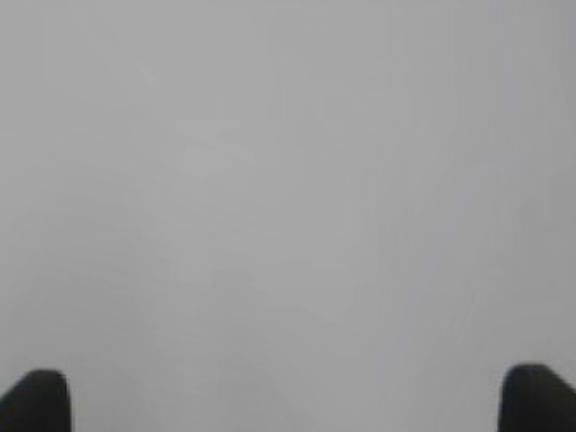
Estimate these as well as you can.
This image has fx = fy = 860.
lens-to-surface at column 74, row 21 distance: 52.4 cm
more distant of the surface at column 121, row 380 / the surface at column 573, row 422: the surface at column 121, row 380
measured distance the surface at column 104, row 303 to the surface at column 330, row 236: 11.3 cm
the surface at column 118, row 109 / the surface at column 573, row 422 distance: 40.5 cm
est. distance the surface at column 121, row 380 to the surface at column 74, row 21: 25.2 cm
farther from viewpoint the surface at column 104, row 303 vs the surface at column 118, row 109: the surface at column 118, row 109
